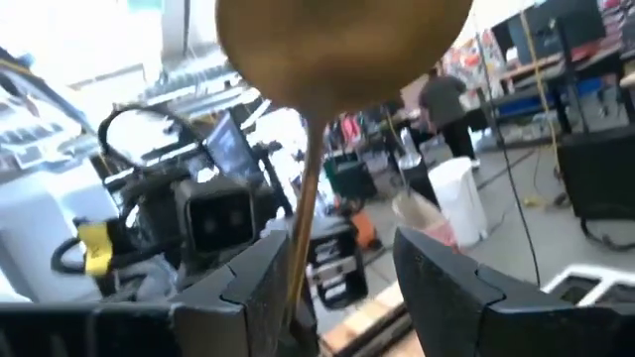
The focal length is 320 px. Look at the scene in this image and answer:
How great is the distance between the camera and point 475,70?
4.673 m

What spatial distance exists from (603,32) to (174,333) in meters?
3.231

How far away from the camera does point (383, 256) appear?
307.5 cm

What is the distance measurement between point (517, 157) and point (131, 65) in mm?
4999

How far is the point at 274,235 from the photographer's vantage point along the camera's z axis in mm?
95

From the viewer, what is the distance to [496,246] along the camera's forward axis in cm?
239.1

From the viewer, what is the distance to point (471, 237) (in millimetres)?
2559

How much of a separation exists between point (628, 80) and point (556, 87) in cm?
70.4

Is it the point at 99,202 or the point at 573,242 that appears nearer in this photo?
the point at 573,242

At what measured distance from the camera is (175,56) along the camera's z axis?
4311 mm

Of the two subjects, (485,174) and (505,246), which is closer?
(505,246)

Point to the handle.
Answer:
[301,238]

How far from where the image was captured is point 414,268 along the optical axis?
0.299 ft

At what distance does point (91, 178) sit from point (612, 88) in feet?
21.687

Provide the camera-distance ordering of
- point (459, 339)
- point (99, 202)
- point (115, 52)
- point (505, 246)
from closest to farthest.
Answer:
1. point (459, 339)
2. point (505, 246)
3. point (115, 52)
4. point (99, 202)

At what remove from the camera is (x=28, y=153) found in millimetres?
4201

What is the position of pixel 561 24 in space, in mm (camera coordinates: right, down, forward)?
(1818, -1155, 2340)

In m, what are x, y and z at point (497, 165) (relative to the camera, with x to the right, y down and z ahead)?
(2.320, -0.198, 4.042)
